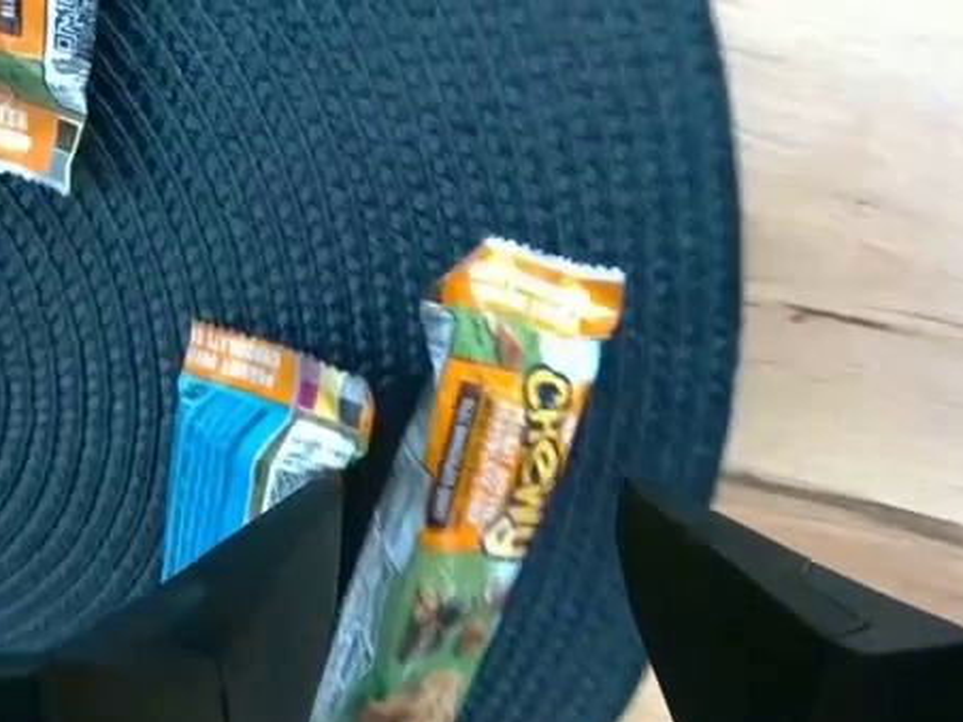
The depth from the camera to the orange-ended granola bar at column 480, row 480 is 10.8 cm.
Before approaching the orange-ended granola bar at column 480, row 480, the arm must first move 0.0 cm to the left and 0.4 cm up.
